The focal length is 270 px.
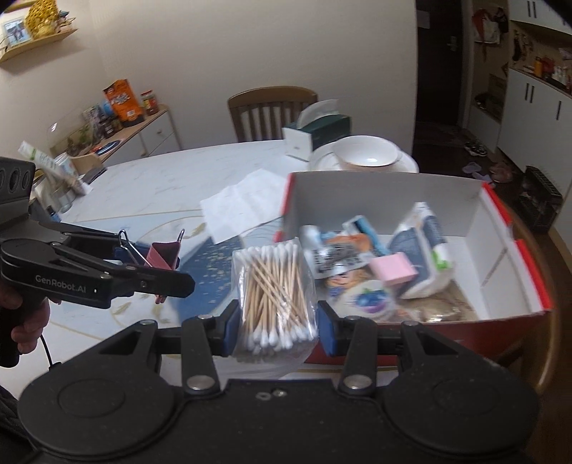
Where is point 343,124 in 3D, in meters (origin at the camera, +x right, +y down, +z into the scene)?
(0.146, -0.285, 0.572)

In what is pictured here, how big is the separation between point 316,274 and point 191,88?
1.307m

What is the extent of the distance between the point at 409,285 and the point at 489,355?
0.443 ft

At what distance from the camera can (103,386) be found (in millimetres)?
45

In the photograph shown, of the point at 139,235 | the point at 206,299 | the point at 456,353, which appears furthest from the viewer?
the point at 139,235

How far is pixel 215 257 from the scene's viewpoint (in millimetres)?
405

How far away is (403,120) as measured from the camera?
1.159 m

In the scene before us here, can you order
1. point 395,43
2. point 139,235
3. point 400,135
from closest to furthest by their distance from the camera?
point 139,235 < point 395,43 < point 400,135

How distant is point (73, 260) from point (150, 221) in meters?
0.416

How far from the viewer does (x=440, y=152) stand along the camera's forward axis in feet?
6.663

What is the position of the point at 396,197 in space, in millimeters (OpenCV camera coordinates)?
(158, -64, 338)

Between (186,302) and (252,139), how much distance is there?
116.4 cm

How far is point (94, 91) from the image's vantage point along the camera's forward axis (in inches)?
39.48

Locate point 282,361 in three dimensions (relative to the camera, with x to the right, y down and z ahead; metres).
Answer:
(0.001, 0.062, 0.133)

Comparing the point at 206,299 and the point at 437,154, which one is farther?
the point at 437,154

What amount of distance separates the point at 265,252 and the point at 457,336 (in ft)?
0.561

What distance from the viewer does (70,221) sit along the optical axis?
58.1 cm

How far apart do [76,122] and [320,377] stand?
54.87 inches

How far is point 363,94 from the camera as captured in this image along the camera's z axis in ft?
3.631

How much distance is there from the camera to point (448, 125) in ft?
7.919

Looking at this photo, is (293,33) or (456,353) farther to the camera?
(293,33)

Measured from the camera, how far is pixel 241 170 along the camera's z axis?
1.947 ft

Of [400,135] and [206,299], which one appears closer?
[206,299]
